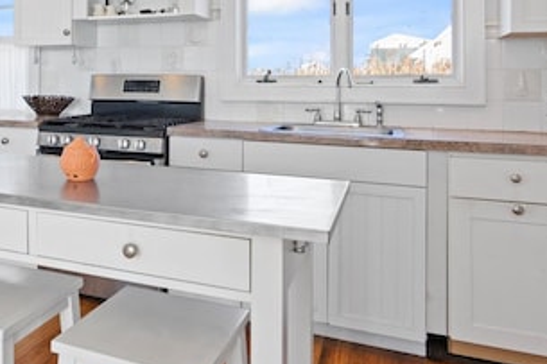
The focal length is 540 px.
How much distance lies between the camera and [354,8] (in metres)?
3.10

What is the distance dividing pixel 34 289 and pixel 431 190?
5.58 feet

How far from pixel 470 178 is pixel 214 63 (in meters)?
1.57

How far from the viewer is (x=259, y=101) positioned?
3240mm

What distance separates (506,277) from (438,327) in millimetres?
352

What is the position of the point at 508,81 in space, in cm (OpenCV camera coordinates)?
(114, -53, 297)

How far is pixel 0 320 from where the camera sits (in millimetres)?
1266

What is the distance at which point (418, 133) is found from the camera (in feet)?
9.25

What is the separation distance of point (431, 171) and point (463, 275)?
444mm

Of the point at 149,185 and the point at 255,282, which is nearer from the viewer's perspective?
the point at 255,282

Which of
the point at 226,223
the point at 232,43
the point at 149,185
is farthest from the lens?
the point at 232,43

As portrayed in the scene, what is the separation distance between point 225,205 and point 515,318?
1728 millimetres

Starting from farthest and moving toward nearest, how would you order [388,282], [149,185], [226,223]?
[388,282] → [149,185] → [226,223]

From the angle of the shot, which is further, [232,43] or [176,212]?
[232,43]

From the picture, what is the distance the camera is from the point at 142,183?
1421 millimetres

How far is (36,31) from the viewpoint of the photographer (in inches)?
125

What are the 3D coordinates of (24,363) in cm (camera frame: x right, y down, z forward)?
(-104, 76, 220)

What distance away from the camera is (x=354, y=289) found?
2651 mm

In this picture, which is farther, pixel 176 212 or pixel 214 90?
pixel 214 90

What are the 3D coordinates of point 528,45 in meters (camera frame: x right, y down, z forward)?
(1.22, -0.69, 2.92)

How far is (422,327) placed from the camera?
8.56ft

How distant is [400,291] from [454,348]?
31cm

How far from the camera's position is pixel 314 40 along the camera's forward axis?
3.18 metres
